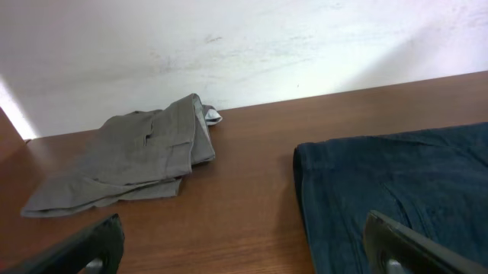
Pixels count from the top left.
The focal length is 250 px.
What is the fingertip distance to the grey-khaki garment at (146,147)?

Distance from the claw tips to the grey-khaki garment at (146,147) is estimated at 0.379 meters.

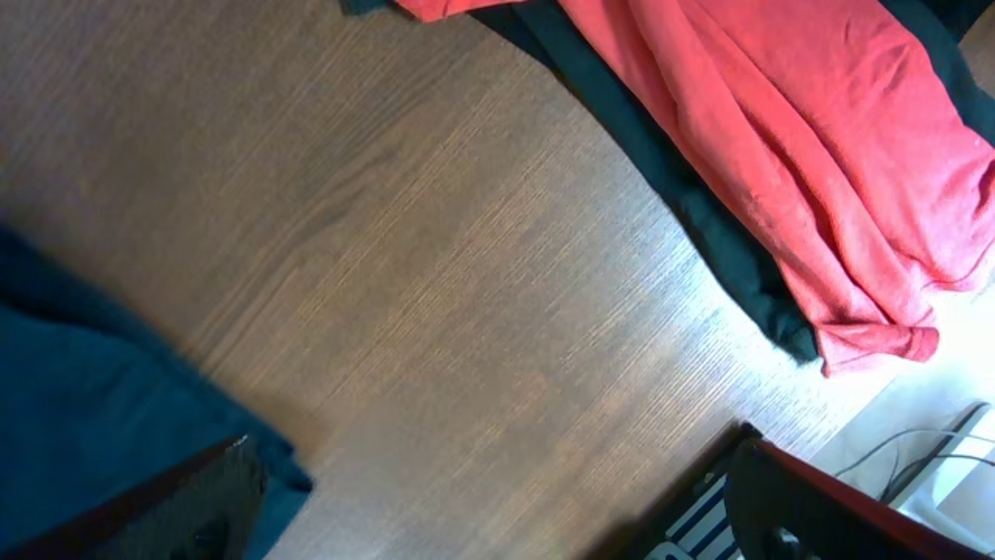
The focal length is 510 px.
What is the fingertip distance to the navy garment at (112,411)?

Distance from the claw tips to the navy garment at (112,411) is estimated at 0.368 meters.

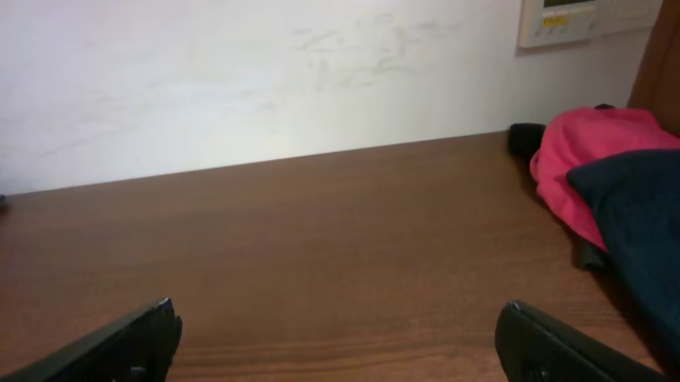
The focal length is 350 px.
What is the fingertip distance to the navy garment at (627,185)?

Distance from the claw tips to the navy garment at (627,185) is estimated at 0.386 meters.

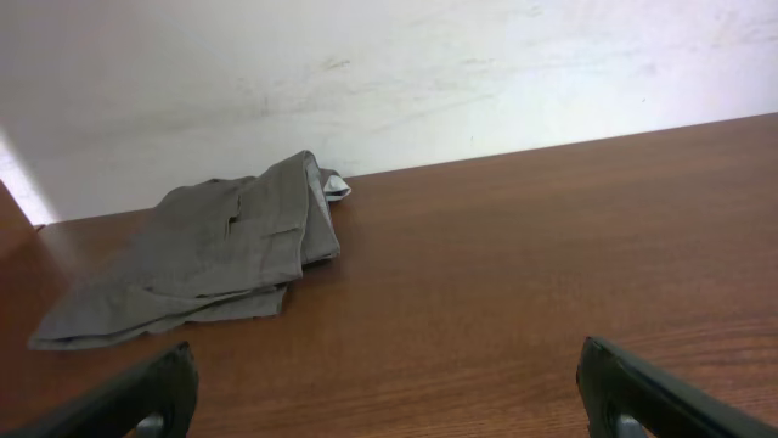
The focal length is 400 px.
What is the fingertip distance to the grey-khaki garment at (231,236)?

Distance from the claw tips to the grey-khaki garment is estimated at 0.380 meters.

